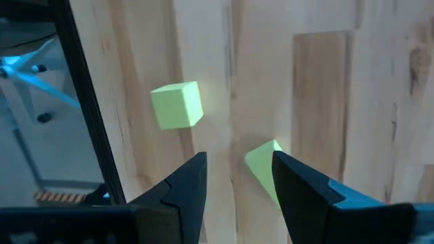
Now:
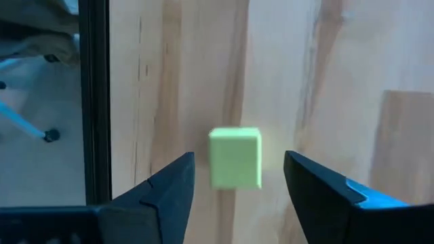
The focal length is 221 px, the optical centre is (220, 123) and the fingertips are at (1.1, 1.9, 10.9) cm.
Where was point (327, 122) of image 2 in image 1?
[250, 69]
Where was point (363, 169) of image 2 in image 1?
[286, 111]
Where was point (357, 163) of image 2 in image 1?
[280, 105]
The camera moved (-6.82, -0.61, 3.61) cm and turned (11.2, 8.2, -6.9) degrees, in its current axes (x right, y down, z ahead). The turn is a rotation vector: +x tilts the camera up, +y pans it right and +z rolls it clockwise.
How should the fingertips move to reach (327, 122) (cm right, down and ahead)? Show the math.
Same point in image 1: (250, 69)
Lens distortion: small
Without the rotation = (250, 69) rotated by (-11.2, -8.2, 6.9) degrees = (221, 115)
Parallax in x = 221 - 327 = -106 px
Pixels from centre = 221 - 220 = 1 px
Depth = (focal length * move right - pixels from centre * move ahead) / parallax = (221 * (-6.82) - 1 * 3.61) / (-106) = (-1507.22 - 3.61) / (-106) = -1510.83 / (-106) = 14.3 cm
Right of the camera = (x - centre x) * depth / focal length = (327 - 220) * 14.3 / 221 = 6.9 cm
Down from the camera = (y - centre y) * depth / focal length = (122 - 123) * 14.3 / 221 = -0.1 cm
From the fingertips = (right, down, depth) - fingertips = (6.9, -0.1, 14.3) - (1.1, 1.9, 10.9) = (5.8, -2.0, 3.4) cm
Between the fingers? no
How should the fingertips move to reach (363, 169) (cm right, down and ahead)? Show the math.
Same point in image 1: (286, 111)
Lens distortion: small
Without the rotation = (286, 111) rotated by (-11.2, -8.2, 6.9) degrees = (252, 160)
Parallax in x = 252 - 363 = -111 px
Pixels from centre = 252 - 220 = 32 px
Depth = (focal length * move right - pixels from centre * move ahead) / parallax = (221 * (-6.82) - 32 * 3.61) / (-111) = (-1507.22 - 115.52) / (-111) = -1622.74 / (-111) = 14.6 cm
Right of the camera = (x - centre x) * depth / focal length = (363 - 220) * 14.6 / 221 = 9.4 cm
Down from the camera = (y - centre y) * depth / focal length = (169 - 123) * 14.6 / 221 = 3.0 cm
From the fingertips = (right, down, depth) - fingertips = (9.4, 3.0, 14.6) - (1.1, 1.9, 10.9) = (8.3, 1.1, 3.7) cm
Between the fingers? no
